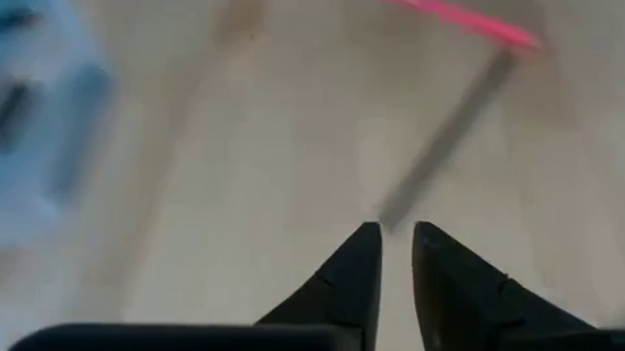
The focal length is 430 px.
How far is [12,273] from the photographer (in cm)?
30.6

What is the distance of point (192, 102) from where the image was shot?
355mm

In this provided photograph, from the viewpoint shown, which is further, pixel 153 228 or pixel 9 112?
pixel 9 112

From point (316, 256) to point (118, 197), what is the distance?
15.9 centimetres

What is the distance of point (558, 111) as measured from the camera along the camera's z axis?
0.839 feet

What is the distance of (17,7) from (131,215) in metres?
0.223

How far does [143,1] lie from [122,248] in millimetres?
294

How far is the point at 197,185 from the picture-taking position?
30.5cm

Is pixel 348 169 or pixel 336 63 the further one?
pixel 336 63

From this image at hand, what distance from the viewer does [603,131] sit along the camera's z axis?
0.240 m

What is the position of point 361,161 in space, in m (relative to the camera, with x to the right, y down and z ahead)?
(0.032, -0.009, 0.277)

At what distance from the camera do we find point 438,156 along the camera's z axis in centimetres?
26.3

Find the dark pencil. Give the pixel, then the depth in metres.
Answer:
(447,139), 0.268 metres

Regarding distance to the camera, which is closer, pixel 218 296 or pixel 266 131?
pixel 218 296

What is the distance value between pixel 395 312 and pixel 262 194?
0.381 feet

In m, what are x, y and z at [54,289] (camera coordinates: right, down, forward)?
(-0.162, 0.072, 0.289)

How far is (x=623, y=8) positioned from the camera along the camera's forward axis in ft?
0.942

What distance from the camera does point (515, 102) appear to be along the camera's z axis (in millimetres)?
268
